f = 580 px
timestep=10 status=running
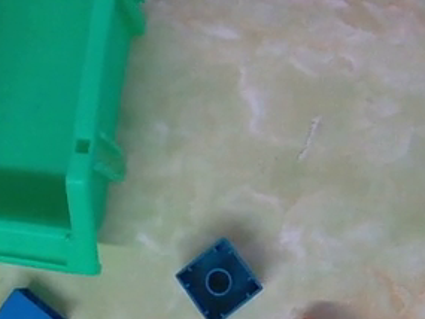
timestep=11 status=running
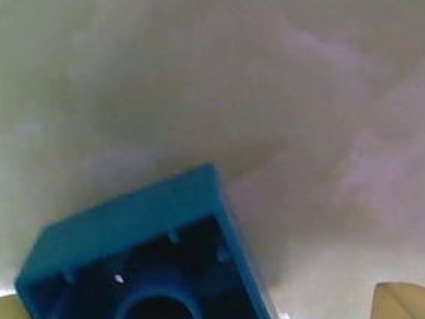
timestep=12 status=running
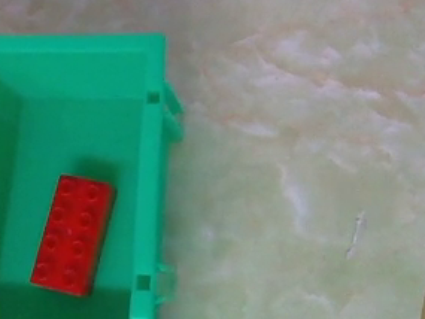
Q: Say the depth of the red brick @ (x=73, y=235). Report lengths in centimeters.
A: 33.7 centimetres
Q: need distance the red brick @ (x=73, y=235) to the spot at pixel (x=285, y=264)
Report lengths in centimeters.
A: 12.2 centimetres
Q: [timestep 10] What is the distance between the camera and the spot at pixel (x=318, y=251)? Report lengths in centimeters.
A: 32.1 centimetres
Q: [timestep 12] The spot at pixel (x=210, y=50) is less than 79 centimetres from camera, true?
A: yep
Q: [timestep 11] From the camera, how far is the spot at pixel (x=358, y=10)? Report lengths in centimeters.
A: 9.6 centimetres
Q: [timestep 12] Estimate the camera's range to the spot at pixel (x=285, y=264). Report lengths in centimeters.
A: 34.3 centimetres
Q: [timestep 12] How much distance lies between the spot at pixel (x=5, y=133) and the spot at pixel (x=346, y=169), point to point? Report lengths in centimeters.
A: 20.9 centimetres
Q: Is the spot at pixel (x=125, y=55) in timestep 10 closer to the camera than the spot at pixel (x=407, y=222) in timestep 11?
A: nope
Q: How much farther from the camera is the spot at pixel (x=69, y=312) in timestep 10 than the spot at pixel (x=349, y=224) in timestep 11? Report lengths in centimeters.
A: 21.7 centimetres
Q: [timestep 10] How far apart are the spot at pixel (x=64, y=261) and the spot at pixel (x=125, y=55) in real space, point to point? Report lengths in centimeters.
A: 12.3 centimetres
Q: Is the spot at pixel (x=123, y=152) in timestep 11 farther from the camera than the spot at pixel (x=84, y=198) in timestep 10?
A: nope
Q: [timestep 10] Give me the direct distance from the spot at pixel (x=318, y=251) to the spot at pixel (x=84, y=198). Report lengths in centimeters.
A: 13.2 centimetres
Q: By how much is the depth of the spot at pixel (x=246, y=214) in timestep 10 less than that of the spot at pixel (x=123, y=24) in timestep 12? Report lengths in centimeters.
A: 5.9 centimetres
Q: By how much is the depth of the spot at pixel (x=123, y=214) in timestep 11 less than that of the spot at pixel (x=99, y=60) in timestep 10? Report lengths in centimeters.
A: 16.9 centimetres
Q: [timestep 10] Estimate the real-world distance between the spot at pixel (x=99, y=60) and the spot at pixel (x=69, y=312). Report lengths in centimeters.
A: 14.4 centimetres
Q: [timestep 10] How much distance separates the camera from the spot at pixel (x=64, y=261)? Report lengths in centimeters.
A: 29.7 centimetres
